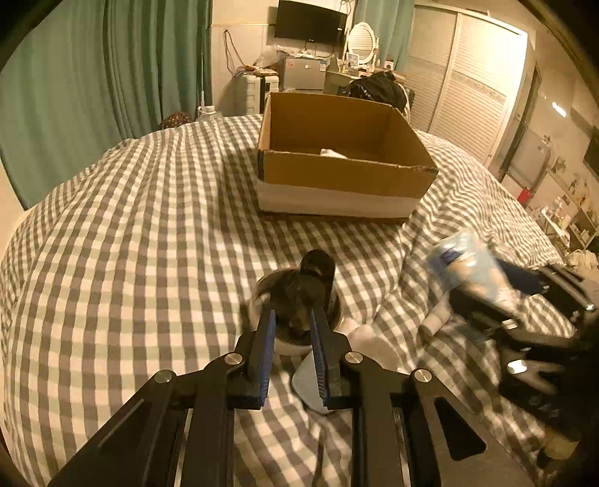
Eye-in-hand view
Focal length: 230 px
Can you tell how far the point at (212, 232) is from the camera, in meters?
Approximately 0.237 meters
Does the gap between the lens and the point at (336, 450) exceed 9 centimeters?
Yes
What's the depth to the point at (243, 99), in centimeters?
Approximately 152.0 centimeters
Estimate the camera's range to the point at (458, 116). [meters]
Approximately 1.619 meters
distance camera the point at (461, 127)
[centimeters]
Approximately 164.6 centimeters
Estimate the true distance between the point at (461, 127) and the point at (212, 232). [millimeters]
Approximately 2723 millimeters
